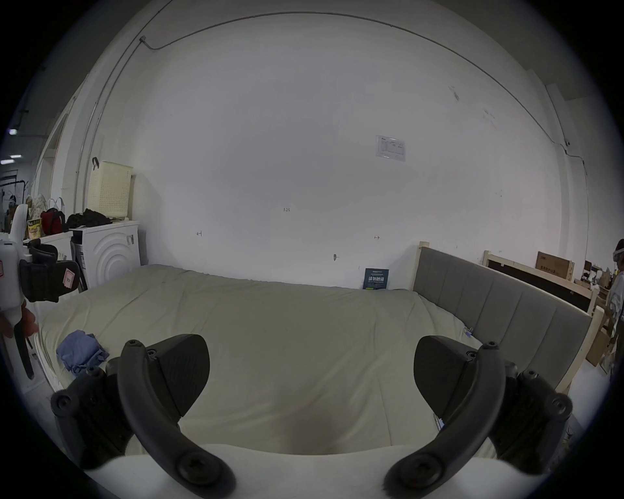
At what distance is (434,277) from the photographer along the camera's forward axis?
35.94 inches

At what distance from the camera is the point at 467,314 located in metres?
0.596

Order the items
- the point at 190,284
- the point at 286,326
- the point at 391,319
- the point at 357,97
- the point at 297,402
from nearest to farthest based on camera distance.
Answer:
the point at 297,402
the point at 286,326
the point at 391,319
the point at 190,284
the point at 357,97

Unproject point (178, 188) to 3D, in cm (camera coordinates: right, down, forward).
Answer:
(-102.2, -46.5, 111.9)

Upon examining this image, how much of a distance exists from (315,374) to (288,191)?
40.10 inches

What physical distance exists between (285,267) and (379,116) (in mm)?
1277

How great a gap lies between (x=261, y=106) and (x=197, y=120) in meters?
0.535

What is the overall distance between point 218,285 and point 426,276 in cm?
125.3

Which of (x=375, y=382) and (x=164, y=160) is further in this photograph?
(x=164, y=160)

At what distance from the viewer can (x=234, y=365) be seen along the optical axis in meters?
0.435

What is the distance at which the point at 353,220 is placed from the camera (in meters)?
1.176

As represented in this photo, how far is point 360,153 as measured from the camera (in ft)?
3.604

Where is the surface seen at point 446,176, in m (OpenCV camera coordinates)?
(1.033, -0.562, 1.099)

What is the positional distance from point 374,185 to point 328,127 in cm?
50.8

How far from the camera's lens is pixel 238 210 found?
115.5 cm

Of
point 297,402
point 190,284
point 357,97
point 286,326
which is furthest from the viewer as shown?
point 357,97

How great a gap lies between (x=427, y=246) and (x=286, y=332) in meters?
1.064

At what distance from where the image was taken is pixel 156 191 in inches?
43.91

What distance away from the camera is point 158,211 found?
114.4 centimetres

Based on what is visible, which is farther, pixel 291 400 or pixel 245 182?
pixel 245 182

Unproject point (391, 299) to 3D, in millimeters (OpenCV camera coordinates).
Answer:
(450, 286, 967)

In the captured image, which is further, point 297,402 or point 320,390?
point 320,390

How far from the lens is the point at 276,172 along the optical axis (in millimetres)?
1118
